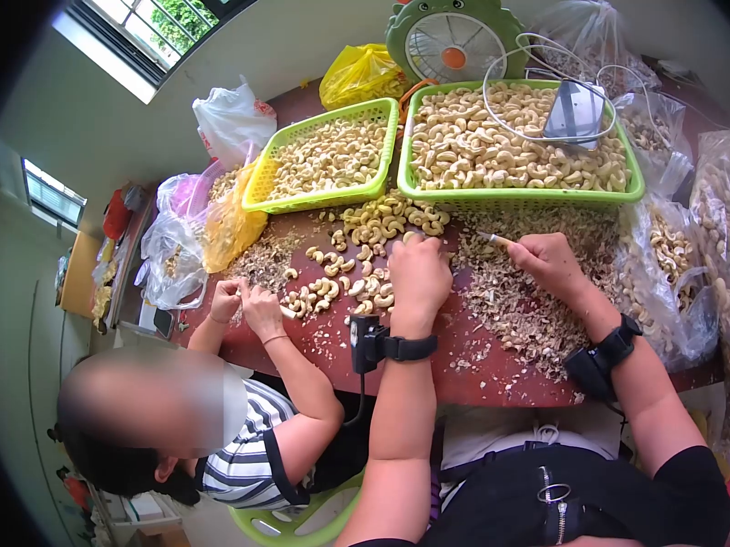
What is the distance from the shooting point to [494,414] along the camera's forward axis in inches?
15.58

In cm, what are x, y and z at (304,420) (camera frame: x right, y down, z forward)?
(-9.2, 20.9, 35.9)

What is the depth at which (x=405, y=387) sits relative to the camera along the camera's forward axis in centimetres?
29.5

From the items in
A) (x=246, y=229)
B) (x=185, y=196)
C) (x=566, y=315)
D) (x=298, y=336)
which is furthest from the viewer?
(x=185, y=196)

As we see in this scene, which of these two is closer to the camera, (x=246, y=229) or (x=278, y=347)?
(x=278, y=347)

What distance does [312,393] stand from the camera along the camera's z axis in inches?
14.73

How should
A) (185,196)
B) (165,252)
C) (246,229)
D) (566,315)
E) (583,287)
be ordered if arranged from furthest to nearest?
(185,196), (165,252), (246,229), (566,315), (583,287)

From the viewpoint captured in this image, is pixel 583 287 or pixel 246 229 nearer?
pixel 583 287

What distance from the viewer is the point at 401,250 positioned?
0.34 metres

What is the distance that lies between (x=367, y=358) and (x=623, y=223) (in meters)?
0.39

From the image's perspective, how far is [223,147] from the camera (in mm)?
731

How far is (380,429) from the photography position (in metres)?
0.30

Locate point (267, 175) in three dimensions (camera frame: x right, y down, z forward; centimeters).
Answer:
(-22.9, -22.7, 59.5)

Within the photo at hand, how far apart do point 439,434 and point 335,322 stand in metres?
0.29

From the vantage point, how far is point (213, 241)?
0.63m

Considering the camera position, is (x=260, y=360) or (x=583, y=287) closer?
(x=583, y=287)

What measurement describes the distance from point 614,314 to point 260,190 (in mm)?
668

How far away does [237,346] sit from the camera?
524 millimetres

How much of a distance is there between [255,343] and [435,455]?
15.97 inches

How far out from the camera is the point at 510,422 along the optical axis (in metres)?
0.38

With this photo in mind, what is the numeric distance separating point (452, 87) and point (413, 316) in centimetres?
41.3

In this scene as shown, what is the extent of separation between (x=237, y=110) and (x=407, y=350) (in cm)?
83.9

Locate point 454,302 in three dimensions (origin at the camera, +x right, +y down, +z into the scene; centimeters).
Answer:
(12.4, 4.0, 37.3)
